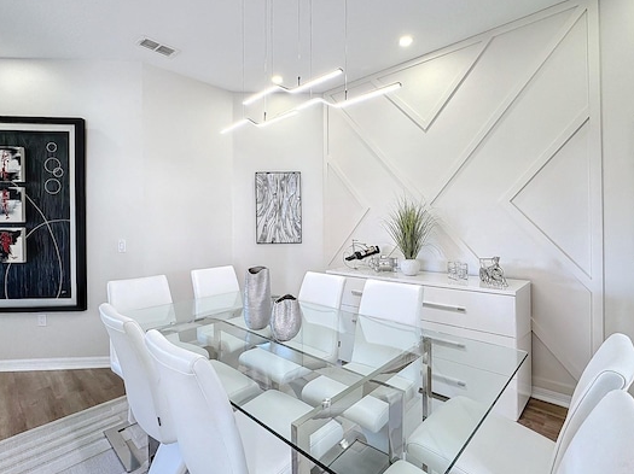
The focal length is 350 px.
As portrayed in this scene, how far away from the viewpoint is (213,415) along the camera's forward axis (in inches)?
44.2

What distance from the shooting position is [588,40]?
7.57ft

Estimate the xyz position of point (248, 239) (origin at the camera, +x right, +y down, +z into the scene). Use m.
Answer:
(-0.81, 0.02, 4.26)

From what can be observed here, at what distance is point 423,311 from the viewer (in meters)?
2.78

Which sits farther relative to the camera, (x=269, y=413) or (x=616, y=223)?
(x=616, y=223)

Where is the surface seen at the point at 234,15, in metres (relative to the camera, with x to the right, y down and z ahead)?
(-0.62, -1.71, 2.66)

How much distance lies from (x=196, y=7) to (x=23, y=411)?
3258mm

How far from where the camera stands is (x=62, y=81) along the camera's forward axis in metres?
3.53

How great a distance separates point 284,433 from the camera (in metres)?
1.32

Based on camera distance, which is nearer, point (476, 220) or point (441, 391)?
point (441, 391)

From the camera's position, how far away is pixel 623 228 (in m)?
2.16

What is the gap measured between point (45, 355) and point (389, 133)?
13.3 ft

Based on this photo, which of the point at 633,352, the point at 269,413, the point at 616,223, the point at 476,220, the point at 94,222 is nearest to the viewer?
the point at 633,352

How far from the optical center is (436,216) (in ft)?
10.5

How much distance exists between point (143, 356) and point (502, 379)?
162 cm

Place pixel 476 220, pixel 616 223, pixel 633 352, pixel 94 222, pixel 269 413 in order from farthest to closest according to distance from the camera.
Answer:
pixel 94 222
pixel 476 220
pixel 616 223
pixel 269 413
pixel 633 352

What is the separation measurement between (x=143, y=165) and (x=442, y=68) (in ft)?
10.1

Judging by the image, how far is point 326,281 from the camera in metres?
2.80

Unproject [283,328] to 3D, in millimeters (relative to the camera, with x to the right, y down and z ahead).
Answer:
(-191, 540, 2095)

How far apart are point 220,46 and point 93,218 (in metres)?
2.08

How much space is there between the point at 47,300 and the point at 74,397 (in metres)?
1.08

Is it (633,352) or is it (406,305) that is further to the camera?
(406,305)

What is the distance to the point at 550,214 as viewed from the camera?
8.40 ft
